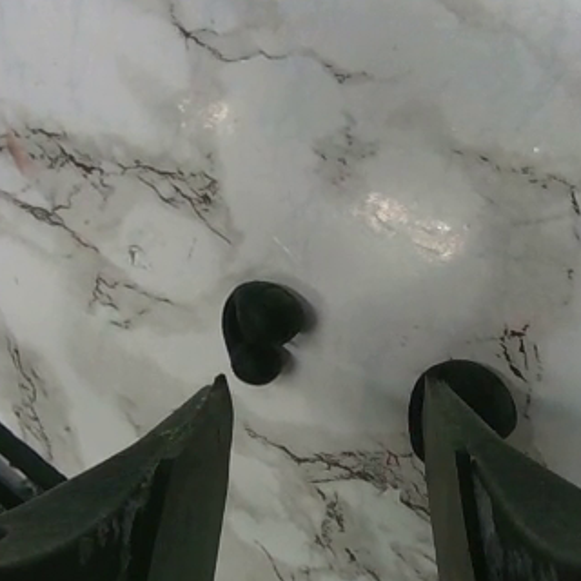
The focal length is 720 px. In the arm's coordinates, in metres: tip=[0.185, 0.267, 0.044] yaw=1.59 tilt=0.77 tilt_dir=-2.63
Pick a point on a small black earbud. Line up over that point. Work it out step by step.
Small black earbud: pixel (264, 315)
Where the gripper would land: (383, 365)
Offset right in the picture ≈ -0.026 m
Offset up in the picture ≈ 0.013 m
Picture right, in the arm's axes = (cos(yaw), sin(yaw)) = (cos(1.59), sin(1.59)) = (-0.019, 1.000)
Picture up, in the arm's axes = (-sin(yaw), cos(yaw)) = (-1.000, -0.019)
Move = offset right · picture right + offset up · picture up = -0.026 · (-0.019, 1.000) + 0.013 · (-1.000, -0.019) = (-0.013, -0.026) m
New position = tip + move = (0.185, 0.267) + (-0.013, -0.026) = (0.172, 0.241) m
Distance to move = √((-0.013)² + (-0.026)²) = 0.029 m
Lined up already (within 0.02 m)? 0.029 ≥ 0.02, so no
